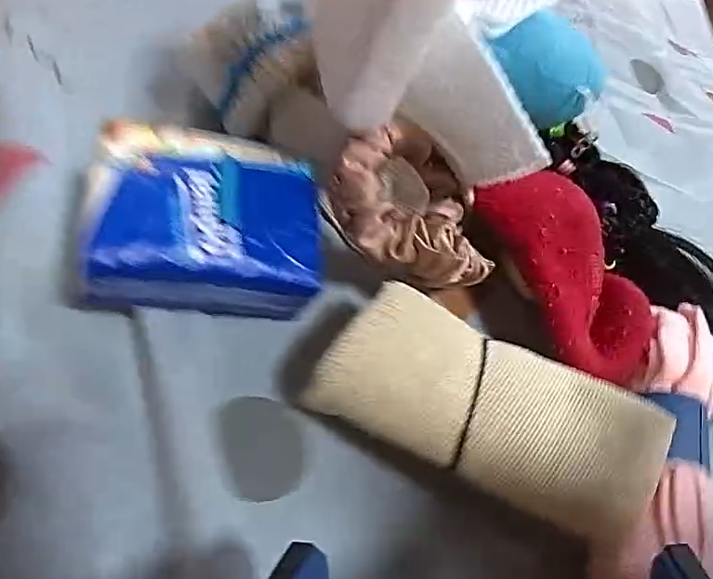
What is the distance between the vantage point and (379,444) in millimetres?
179

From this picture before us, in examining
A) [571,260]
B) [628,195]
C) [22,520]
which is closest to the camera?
[22,520]

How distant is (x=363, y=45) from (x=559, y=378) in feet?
0.40

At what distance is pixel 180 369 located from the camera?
17.0 cm

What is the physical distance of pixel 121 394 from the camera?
16.1cm

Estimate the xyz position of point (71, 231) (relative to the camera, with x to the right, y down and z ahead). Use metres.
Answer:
(-0.100, -0.024, 0.182)

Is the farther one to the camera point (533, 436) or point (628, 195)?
point (628, 195)

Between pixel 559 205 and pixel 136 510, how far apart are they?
0.599 ft

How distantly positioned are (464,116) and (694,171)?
0.26 meters

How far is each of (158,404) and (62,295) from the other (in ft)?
0.17

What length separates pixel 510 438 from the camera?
0.526 ft

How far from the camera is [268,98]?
203 mm

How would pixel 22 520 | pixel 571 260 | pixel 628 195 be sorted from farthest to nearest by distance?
pixel 628 195 > pixel 571 260 > pixel 22 520

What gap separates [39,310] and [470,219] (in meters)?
0.16

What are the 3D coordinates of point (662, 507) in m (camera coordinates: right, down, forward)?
(0.098, 0.070, 0.157)

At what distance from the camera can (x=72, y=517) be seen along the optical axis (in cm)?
13.8

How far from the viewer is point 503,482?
162 mm

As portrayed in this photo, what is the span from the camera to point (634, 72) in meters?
0.37

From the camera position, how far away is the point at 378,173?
0.621 feet

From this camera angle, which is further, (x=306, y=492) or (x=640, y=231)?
(x=640, y=231)

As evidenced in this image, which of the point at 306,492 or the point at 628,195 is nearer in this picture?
the point at 306,492

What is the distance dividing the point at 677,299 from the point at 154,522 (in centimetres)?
22.9

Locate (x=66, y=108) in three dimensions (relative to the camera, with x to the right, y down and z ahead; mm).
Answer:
(-121, -78, 206)
